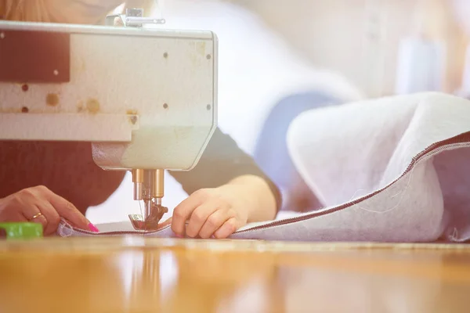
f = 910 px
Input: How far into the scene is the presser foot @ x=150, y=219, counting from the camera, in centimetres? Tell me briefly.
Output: The depth is 92.8 cm.
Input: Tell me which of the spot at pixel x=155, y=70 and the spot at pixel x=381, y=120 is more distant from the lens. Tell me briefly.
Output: Probably the spot at pixel x=381, y=120.
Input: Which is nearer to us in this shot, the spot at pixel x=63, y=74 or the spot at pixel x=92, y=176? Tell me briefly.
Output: Should be the spot at pixel x=63, y=74.
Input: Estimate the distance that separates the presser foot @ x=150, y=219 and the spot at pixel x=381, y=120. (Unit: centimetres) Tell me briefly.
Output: It comes to 35.8 cm.
